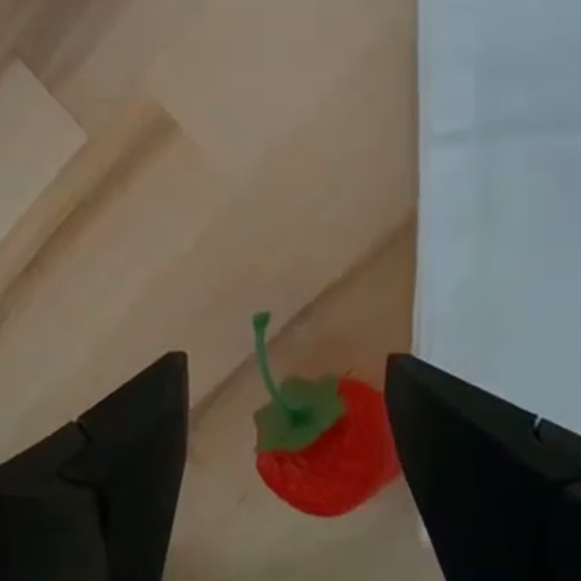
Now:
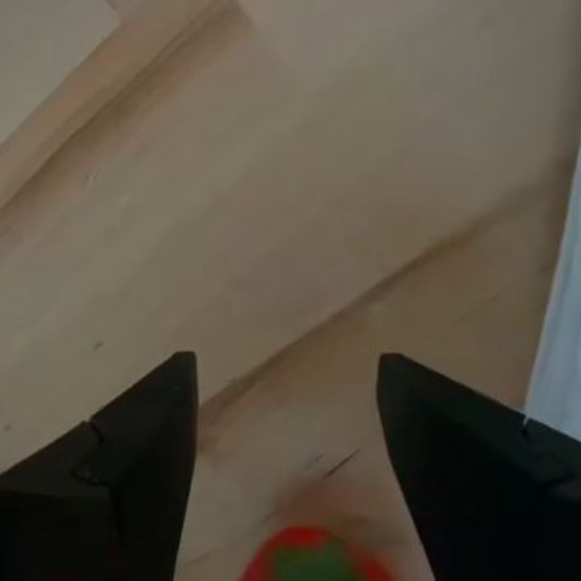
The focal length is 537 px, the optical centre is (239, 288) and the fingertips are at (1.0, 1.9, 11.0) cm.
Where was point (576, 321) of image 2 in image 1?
[432, 338]
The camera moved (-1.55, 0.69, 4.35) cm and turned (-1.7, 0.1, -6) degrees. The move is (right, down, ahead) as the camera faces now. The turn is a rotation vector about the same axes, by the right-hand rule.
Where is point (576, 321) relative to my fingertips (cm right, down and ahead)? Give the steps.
Same point in image 1: (432, 338)
Lens distortion: small
Corrected for the turn = (432, 338) rotated by (1.7, -0.1, 6) degrees = (425, 342)
Parallax in x = 425 − 576 = -151 px
Pixels from centre = 425 − 239 = 186 px
Depth = (focal length × move right − pixels from centre × move ahead) / parallax = (537 × (-1.55) − 186 × 4.35) / (-151) = (-832.35 − 809.1) / (-151) = -1641.45 / (-151) = 10.9 cm
Right of the camera = (x − centre x) × depth / focal length = (576 − 239) × 10.9 / 537 = 6.8 cm
Down from the camera = (y − centre y) × depth / focal length = (321 − 288) × 10.9 / 537 = 0.7 cm
From the fingertips = (right, down, depth) − fingertips = (6.8, 0.7, 10.9) − (1.0, 1.9, 11.0) = (5.8, -1.2, -0.1) cm
Would the fingertips close on that exact spot? no
